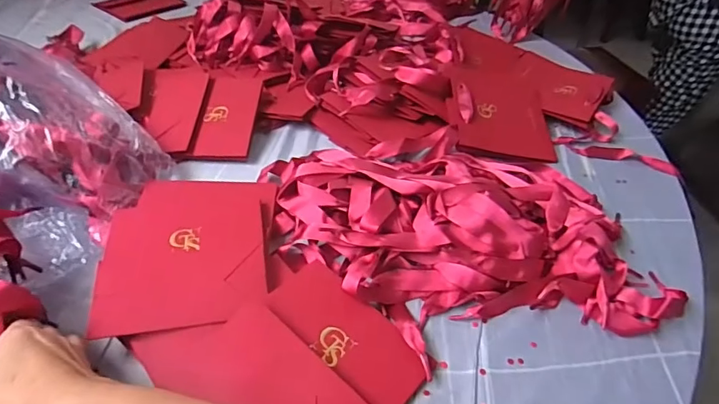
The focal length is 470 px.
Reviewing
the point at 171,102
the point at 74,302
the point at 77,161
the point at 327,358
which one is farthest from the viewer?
the point at 171,102

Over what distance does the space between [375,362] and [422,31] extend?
2.266 feet

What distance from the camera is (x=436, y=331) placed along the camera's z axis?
407 millimetres

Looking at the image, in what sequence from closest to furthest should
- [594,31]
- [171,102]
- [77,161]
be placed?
1. [77,161]
2. [171,102]
3. [594,31]

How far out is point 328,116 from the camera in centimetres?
62.9

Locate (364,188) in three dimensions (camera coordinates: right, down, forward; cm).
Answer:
(0.5, -1.4, 47.3)

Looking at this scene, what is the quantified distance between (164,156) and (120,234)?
136 mm

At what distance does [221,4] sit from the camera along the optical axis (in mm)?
723

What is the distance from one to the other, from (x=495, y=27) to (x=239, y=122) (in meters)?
0.55

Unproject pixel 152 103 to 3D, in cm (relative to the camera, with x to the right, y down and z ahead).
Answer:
(-28.5, -13.6, 64.3)

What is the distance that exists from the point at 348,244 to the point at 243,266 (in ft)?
0.32

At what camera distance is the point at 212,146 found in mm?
573

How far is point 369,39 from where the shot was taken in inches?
27.28

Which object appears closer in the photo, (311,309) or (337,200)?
(311,309)

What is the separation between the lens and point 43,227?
0.43 m

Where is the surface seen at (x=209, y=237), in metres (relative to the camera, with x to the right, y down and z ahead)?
(-0.141, 0.034, 0.435)

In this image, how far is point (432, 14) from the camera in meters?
0.90

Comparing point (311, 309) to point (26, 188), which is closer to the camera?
point (311, 309)

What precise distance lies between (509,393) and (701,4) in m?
1.39

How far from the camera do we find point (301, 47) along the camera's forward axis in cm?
71.3

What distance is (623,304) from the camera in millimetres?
420

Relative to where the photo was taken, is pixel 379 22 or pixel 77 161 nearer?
pixel 77 161

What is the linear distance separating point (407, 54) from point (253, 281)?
44.7cm
